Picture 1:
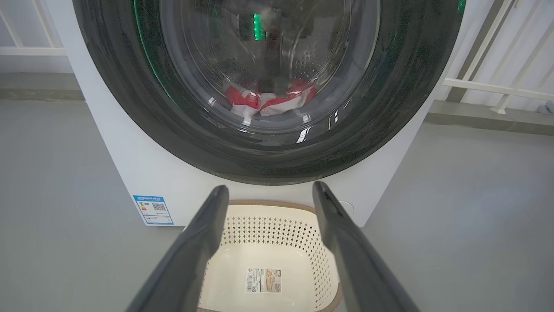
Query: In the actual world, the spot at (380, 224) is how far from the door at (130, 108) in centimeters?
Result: 63.7 centimeters
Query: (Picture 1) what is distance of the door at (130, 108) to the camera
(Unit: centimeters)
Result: 30.4 centimeters
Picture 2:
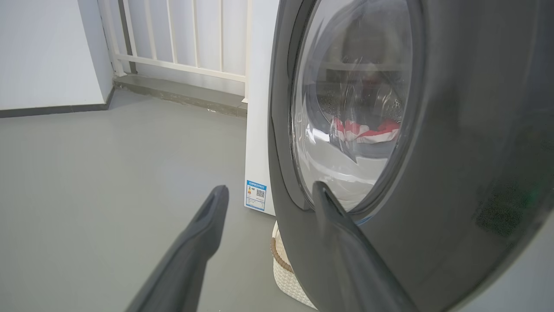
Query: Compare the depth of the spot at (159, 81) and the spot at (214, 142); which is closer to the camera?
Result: the spot at (214, 142)
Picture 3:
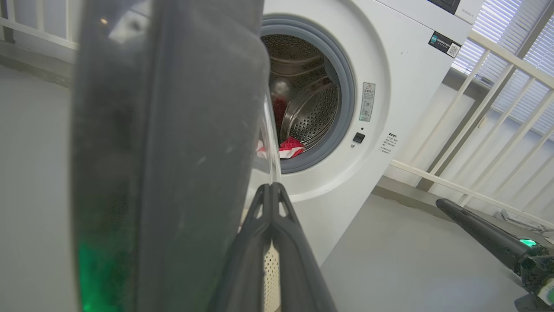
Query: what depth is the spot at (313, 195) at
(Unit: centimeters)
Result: 52.2 centimeters
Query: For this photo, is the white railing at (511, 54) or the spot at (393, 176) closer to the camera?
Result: the white railing at (511, 54)
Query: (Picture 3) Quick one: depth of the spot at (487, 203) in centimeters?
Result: 135.4 centimeters
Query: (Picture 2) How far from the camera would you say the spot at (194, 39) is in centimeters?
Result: 116.3 centimeters
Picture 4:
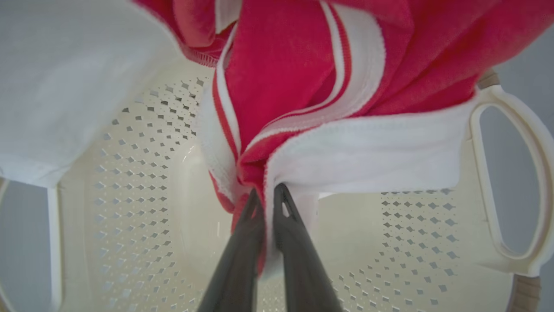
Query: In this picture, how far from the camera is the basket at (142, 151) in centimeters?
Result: 18.9 centimeters
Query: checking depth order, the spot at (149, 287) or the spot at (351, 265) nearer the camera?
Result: the spot at (149, 287)
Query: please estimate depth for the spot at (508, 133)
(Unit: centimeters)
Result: 24.6 centimeters
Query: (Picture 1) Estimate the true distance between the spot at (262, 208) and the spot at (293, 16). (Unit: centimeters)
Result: 36.0 centimeters
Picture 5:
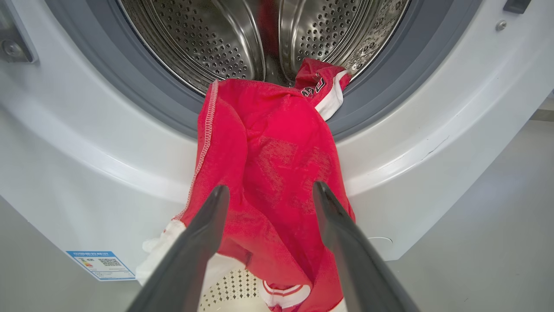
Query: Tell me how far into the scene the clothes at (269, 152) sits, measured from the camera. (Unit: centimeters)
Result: 20.8 centimeters
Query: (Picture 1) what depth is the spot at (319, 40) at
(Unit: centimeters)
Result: 33.1 centimeters
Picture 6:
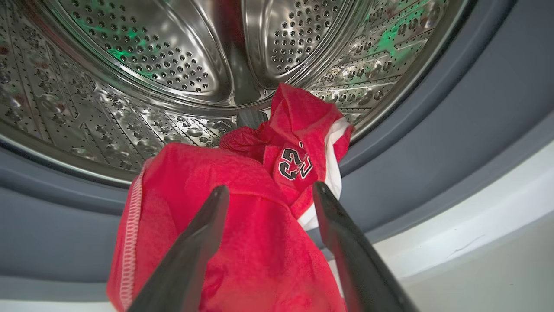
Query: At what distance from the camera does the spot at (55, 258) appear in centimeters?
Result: 12.3 centimeters
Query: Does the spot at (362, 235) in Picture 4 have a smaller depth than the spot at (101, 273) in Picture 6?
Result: nope
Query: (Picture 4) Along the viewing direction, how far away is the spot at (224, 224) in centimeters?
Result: 23.5 centimeters
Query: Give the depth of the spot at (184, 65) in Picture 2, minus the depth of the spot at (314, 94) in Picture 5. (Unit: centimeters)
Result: 100.3 centimeters
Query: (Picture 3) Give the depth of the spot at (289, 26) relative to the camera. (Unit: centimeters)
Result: 38.7 centimeters
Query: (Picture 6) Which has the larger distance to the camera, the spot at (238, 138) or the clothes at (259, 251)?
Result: the spot at (238, 138)
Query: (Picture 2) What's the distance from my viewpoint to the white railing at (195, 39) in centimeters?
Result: 116.1 centimeters
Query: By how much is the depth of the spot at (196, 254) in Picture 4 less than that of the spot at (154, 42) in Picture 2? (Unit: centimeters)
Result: 102.5 centimeters
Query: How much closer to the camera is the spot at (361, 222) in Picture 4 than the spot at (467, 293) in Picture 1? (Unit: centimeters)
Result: 22.5 centimeters
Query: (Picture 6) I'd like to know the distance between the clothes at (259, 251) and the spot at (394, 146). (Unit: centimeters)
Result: 11.5 centimeters
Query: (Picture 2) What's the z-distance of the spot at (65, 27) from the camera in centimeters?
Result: 100.6 centimeters
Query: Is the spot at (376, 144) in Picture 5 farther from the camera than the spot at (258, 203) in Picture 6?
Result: yep
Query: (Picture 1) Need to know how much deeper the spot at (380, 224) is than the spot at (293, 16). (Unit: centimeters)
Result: 28.1 centimeters
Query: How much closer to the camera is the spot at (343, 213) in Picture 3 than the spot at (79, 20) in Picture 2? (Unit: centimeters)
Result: 47.8 centimeters
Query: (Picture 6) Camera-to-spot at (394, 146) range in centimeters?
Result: 14.8 centimeters
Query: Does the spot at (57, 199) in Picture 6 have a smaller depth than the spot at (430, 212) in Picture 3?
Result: yep
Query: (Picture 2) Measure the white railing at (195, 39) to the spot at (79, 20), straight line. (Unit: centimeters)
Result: 56.3 centimeters
